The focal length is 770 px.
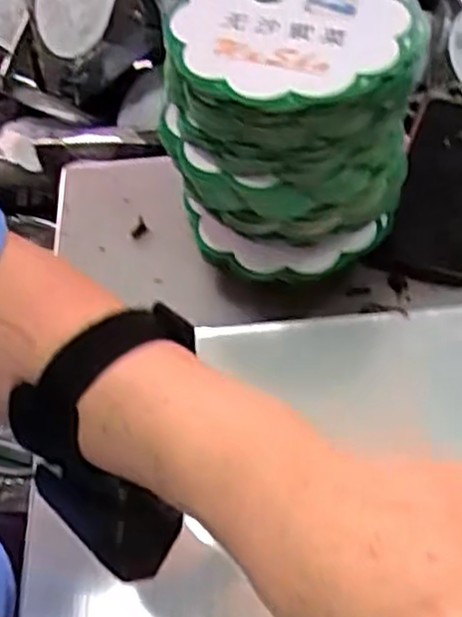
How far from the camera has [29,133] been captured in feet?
3.936

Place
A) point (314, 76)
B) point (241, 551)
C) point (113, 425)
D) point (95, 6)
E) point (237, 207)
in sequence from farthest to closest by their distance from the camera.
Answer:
point (95, 6), point (237, 207), point (314, 76), point (113, 425), point (241, 551)

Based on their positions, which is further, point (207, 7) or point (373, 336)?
point (373, 336)

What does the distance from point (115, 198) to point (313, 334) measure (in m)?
0.197

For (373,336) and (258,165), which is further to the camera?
(373,336)

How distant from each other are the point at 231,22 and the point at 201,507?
0.295 metres

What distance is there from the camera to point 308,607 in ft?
0.722

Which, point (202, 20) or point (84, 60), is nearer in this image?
point (202, 20)

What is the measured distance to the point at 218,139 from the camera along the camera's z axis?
0.436 metres

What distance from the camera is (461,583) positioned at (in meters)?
0.206

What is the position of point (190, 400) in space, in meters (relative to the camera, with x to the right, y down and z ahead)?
(-0.014, 0.032, 0.266)

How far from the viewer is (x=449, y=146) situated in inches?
22.43

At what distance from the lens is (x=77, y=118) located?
3.804ft

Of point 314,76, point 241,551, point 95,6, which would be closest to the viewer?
point 241,551

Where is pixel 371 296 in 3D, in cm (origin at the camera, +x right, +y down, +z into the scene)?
(9.7, -0.8, 52.8)

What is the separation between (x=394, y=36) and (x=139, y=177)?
24.1 centimetres

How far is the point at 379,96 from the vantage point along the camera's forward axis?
1.354 feet

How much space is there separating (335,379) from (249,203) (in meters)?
0.129

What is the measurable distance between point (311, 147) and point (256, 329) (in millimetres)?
134

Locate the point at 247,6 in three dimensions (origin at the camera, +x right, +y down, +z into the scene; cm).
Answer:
(1.0, -16.9, 44.4)

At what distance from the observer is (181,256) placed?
0.566 meters

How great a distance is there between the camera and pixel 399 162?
1.617 feet

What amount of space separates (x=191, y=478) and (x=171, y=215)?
0.349 meters
